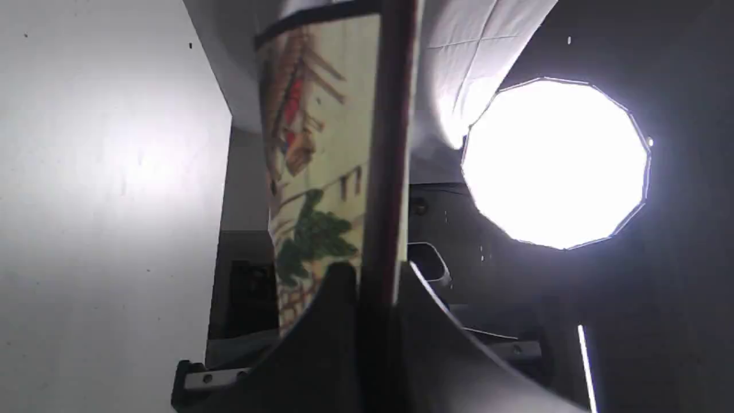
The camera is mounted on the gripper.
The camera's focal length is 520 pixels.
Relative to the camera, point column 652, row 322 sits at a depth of 161 inches.
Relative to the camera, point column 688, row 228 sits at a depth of 145 inches.
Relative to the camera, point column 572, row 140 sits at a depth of 118 inches.
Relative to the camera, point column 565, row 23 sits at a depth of 166 inches.
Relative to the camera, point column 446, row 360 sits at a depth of 3 inches.
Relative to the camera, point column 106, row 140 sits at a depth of 13 inches.
